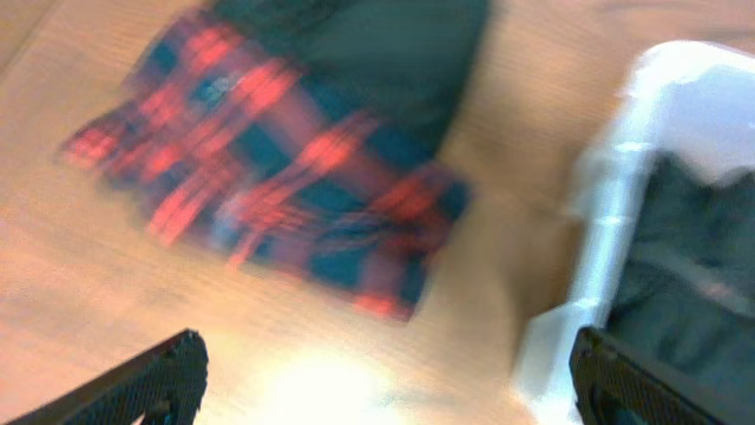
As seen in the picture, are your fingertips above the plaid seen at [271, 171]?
No
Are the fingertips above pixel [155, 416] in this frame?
Yes
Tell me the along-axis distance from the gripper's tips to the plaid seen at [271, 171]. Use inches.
9.5 in
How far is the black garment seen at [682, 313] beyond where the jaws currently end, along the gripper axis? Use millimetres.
115 mm
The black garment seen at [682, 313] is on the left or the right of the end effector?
Right
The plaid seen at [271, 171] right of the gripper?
No
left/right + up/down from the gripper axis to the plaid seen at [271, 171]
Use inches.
Left by 3.7 in, then down by 1.6 in
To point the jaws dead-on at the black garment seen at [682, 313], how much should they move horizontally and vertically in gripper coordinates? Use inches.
Right by 7.5 in, then down by 3.5 in
